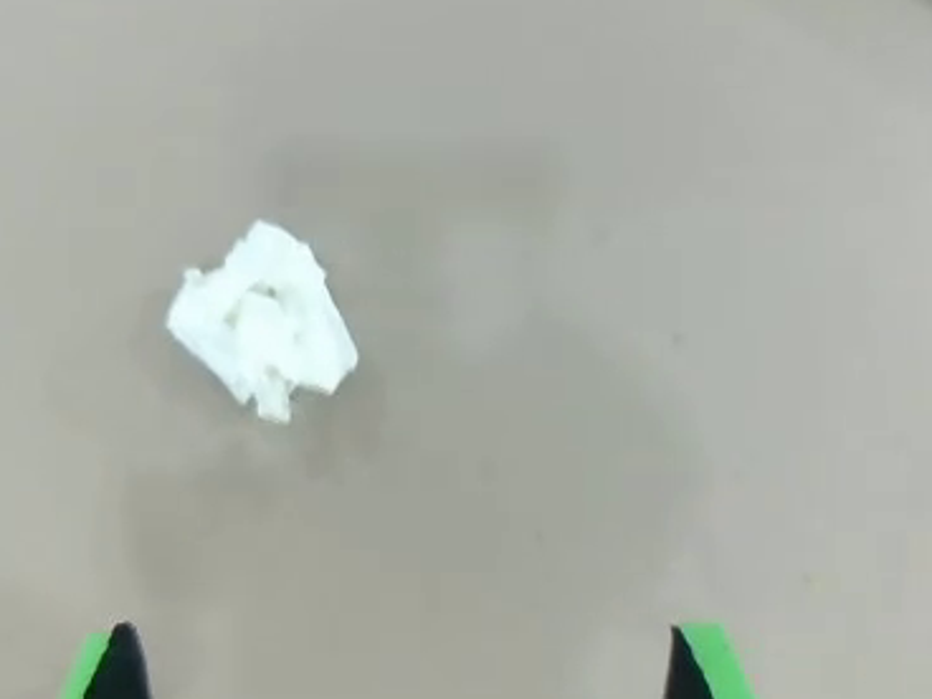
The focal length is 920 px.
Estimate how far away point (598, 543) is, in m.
0.266
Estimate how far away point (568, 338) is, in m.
0.261
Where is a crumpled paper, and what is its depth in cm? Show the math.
Pixel: (264, 322)
Edges: (221, 264), (313, 392)
Size in pixels = sqrt((313 - 221)^2 + (392 - 264)^2) = 158 px
Real size ≈ 4.3 cm
Depth = focal length * real size / size in pixels = 920 * 4.3 / 158 = 25.0 cm
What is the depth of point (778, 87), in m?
0.260
